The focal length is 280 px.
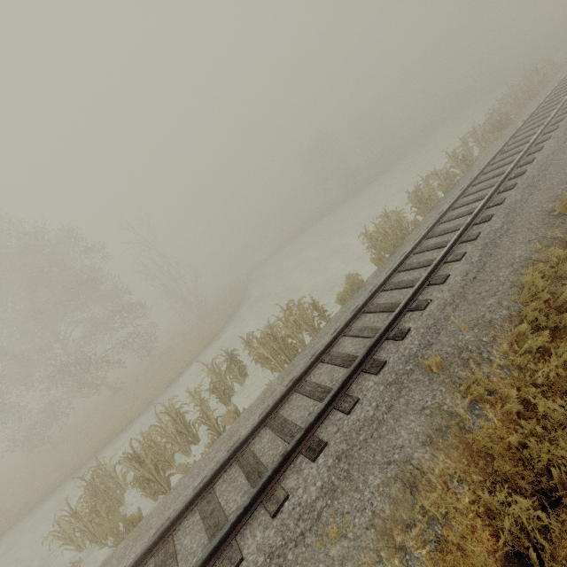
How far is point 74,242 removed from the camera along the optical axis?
24.0 metres

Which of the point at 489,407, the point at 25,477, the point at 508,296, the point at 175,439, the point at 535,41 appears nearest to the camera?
the point at 489,407

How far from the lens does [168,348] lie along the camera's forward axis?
28.1 m

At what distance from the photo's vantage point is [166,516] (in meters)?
6.01

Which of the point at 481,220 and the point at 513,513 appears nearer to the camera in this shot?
the point at 513,513

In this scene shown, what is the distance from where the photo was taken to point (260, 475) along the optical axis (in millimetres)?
5223

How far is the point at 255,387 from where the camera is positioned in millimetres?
10742

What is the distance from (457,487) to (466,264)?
5.14m

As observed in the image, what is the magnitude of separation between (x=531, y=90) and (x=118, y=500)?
34.6m

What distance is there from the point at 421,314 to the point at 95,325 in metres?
23.5

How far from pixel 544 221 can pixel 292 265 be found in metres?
22.1

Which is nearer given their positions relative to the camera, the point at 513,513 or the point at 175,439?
the point at 513,513

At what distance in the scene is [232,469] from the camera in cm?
598

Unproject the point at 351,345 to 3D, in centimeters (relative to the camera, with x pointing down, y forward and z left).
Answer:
(156, 718, -172)

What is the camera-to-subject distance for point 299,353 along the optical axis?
9258mm

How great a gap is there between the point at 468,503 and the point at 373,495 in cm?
113

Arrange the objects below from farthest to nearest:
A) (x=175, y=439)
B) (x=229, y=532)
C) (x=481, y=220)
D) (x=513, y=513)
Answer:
(x=175, y=439) → (x=481, y=220) → (x=229, y=532) → (x=513, y=513)

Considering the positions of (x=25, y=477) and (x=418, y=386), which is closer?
(x=418, y=386)

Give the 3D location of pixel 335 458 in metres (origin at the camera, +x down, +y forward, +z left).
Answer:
(2.86, 4.63, -0.85)

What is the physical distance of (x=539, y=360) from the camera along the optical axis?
14.6 feet

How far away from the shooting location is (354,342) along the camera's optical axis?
7168mm

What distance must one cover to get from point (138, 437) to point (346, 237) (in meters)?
19.3
